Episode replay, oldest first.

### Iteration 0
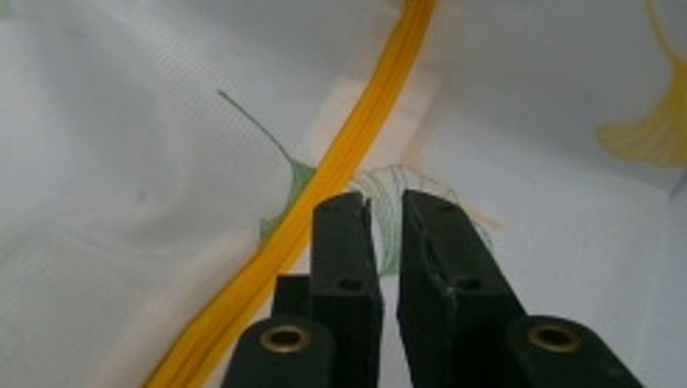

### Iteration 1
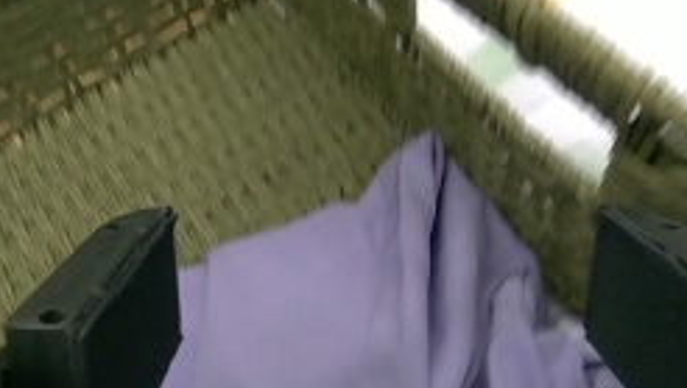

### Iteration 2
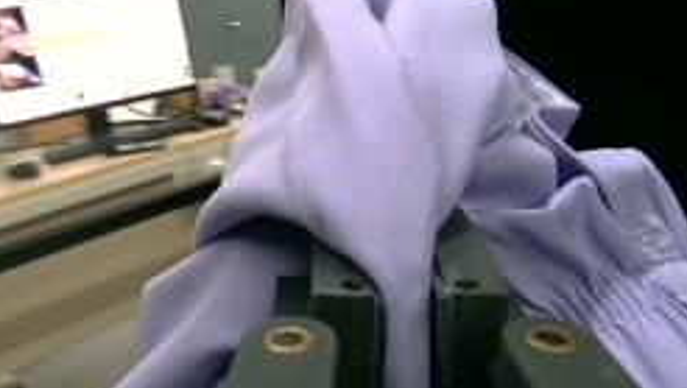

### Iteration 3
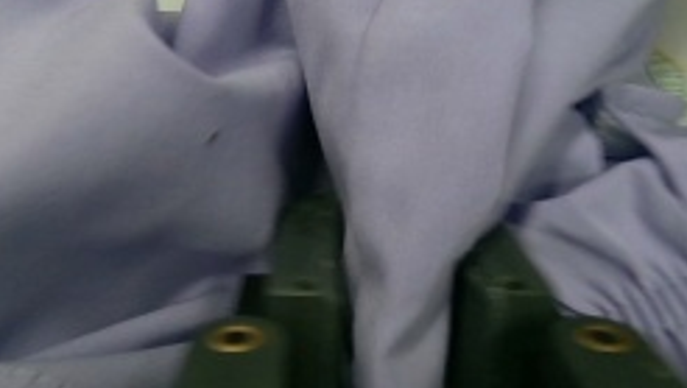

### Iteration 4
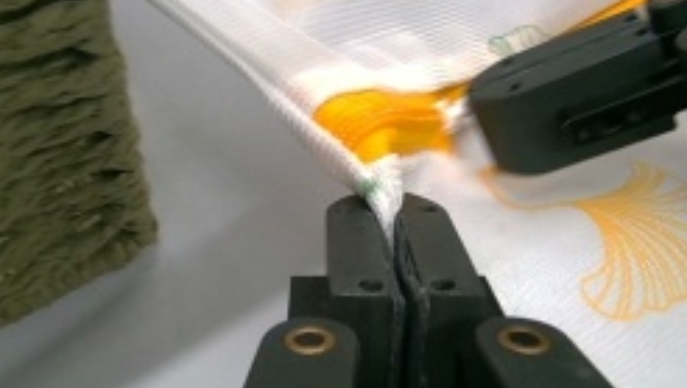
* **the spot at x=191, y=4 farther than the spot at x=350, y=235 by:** 4.7 centimeters.
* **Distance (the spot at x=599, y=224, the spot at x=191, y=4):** 11.7 centimeters.
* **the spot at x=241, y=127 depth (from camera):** 16.7 centimeters.
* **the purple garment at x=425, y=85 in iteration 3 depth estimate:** 8.4 centimeters.
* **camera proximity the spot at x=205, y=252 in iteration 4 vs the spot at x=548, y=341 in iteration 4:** The spot at x=548, y=341 in iteration 4.
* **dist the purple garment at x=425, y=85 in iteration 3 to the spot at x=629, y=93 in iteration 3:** 6.0 centimeters.
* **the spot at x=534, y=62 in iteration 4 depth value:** 13.7 centimeters.
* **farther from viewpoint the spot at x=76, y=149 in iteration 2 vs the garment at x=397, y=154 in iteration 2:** The spot at x=76, y=149 in iteration 2.
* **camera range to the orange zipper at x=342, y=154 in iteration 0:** 17.9 centimeters.
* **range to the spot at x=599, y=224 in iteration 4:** 16.3 centimeters.
